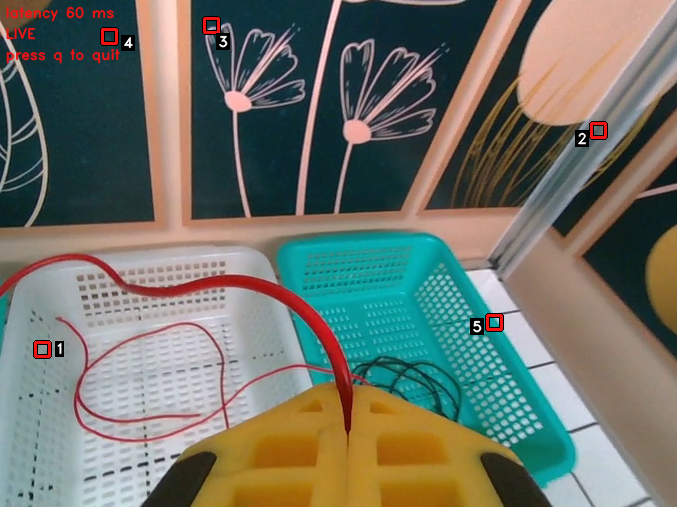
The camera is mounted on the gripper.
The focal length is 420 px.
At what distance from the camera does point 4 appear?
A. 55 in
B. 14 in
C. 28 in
B.
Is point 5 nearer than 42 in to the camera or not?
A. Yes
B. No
A.
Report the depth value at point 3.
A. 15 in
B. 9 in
A.
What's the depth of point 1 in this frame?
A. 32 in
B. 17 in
B.
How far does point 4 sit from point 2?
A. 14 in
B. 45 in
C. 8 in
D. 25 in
D.
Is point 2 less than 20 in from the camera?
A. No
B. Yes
A.
